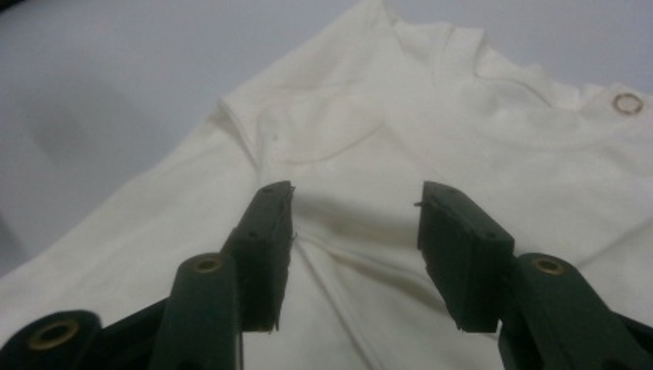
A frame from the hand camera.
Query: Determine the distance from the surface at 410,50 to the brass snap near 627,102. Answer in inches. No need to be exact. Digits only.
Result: 5
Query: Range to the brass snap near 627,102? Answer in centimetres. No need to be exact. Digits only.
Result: 17
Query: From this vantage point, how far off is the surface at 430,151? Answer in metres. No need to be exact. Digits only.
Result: 0.17
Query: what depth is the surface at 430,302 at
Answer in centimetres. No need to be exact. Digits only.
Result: 14
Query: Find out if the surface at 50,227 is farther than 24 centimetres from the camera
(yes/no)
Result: no
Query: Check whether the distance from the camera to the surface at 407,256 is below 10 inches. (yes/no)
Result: yes
